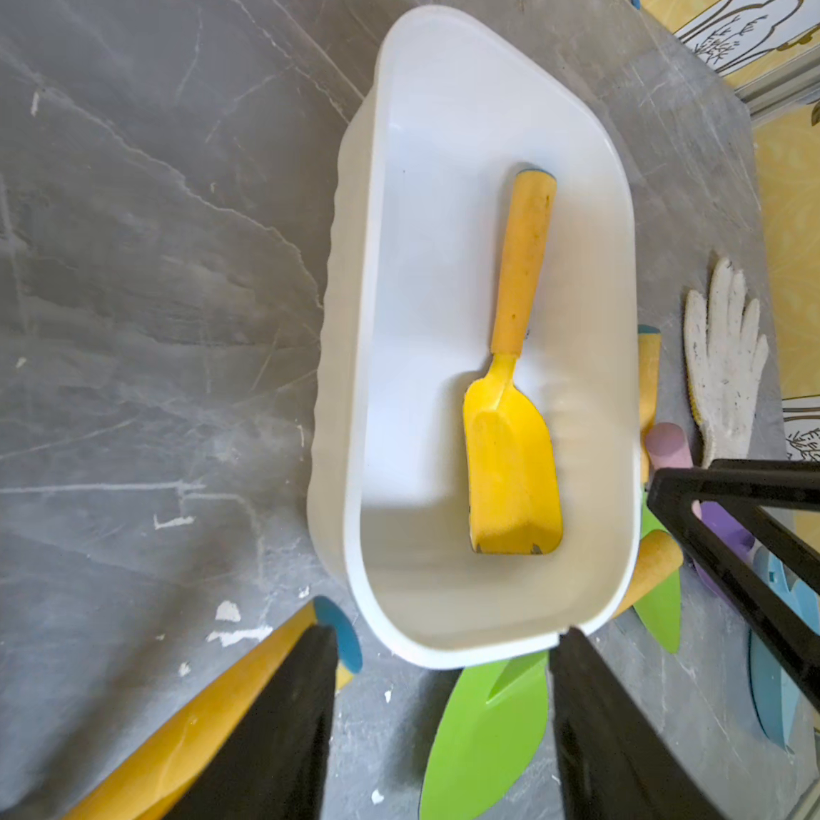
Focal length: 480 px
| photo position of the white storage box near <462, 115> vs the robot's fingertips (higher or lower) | higher |
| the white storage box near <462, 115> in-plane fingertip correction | right 1.6 cm / up 9.2 cm |
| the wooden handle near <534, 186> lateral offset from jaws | right 5.8 cm |
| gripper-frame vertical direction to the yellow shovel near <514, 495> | down |
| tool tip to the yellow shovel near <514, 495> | 16.1 cm |
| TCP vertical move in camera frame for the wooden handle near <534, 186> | up |
